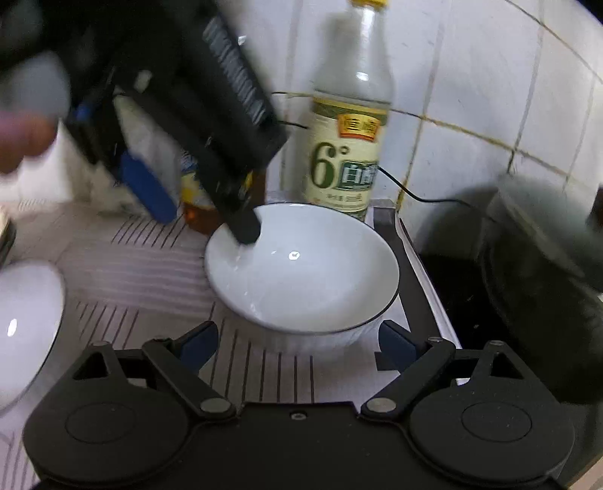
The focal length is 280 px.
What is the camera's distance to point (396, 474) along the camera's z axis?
0.036 m

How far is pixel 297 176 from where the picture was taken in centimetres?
31.1

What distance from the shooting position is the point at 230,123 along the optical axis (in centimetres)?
9.2

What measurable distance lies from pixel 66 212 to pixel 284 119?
0.981ft

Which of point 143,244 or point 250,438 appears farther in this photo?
point 143,244

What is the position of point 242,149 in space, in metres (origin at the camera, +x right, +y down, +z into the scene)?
(-0.021, -0.042, 0.101)

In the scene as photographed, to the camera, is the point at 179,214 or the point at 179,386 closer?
the point at 179,386

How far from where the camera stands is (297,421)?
0.053 m

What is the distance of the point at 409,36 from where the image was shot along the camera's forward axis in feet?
0.673

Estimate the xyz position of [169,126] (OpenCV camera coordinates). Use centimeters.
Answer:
(-4.6, -4.8, 8.5)

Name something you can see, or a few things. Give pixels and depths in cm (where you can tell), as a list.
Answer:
- glass lid (545, 216)
- vinegar bottle (347, 151): 21.0 cm
- white bowl (302, 271): 20.5 cm

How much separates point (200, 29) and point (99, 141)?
0.094 metres

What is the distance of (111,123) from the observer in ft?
0.363

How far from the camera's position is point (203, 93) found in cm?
7.9

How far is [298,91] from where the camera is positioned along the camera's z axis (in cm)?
25.1

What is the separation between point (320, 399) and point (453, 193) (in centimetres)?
31.7

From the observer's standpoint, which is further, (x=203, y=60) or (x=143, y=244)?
(x=143, y=244)

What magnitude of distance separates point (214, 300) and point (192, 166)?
0.122m
